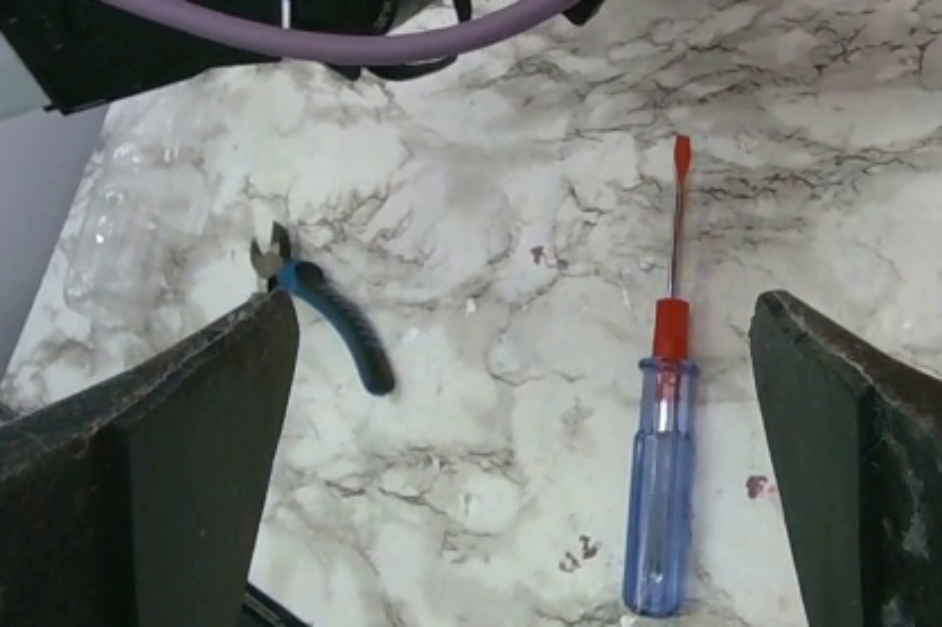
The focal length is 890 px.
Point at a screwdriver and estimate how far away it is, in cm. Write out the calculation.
Location: (661, 499)
Edge pixels: (652, 617), (685, 137)
Span in pixels = √((685 - 652)² + (617 - 137)²) = 481 px
Physical span ≈ 19.2 cm
Distance = focal length × physical span / span in pixels = 890 × 19.2 / 481 = 35.5 cm
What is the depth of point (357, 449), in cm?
46.1
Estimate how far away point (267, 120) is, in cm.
60.9
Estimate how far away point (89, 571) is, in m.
0.084
